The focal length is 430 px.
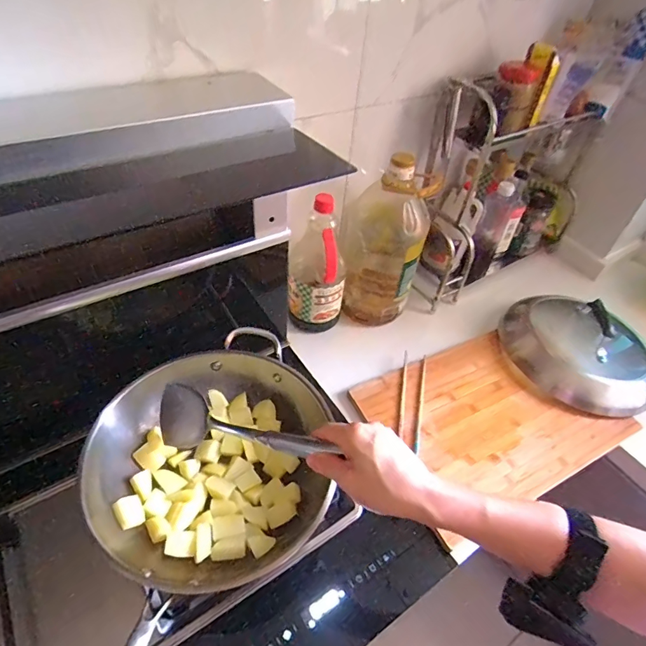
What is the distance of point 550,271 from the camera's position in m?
1.170

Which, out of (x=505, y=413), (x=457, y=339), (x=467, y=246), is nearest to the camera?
(x=505, y=413)

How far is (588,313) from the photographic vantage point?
0.891 metres

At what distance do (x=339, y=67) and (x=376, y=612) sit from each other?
139.8 centimetres

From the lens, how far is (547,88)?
798 mm

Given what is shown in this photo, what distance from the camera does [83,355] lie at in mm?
821

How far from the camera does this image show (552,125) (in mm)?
934

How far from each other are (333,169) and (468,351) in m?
0.531

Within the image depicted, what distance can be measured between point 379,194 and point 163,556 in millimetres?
704

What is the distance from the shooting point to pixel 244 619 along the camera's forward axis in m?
0.557

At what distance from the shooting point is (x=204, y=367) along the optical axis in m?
0.668

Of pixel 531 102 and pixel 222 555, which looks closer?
pixel 222 555

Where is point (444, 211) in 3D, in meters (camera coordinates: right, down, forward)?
(0.277, -0.254, 0.970)

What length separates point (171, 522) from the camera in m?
0.558

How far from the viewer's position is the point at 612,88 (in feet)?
2.832

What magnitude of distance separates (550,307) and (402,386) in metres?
0.423

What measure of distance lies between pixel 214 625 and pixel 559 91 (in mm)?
1108

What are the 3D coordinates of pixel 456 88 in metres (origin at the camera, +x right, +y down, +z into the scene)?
(0.238, -0.417, 0.756)

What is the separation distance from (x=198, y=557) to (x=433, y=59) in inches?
40.64

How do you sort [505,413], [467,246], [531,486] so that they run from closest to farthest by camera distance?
[531,486] < [505,413] < [467,246]

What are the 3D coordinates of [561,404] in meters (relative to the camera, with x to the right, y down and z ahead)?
(0.441, 0.151, 0.787)

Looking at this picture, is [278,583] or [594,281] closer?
[278,583]

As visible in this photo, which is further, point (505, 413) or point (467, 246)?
point (467, 246)
